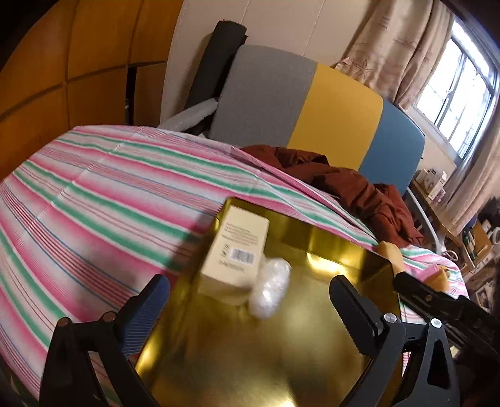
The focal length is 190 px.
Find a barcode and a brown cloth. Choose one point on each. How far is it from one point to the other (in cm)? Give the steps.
Barcode: at (238, 255), depth: about 18.6 cm
Brown cloth: at (379, 205), depth: about 34.8 cm
Offset across the image: about 30.1 cm
Depth offset = 34.8 - 18.6 = 16.2 cm
Distance = sqrt(offset across the image^2 + depth offset^2) = sqrt(30.1^2 + 16.2^2) = 34.2 cm
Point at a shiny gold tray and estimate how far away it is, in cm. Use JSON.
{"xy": [207, 353], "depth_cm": 15.5}
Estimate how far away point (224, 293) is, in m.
0.180
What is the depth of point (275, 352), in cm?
17.1
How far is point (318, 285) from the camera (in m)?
0.245
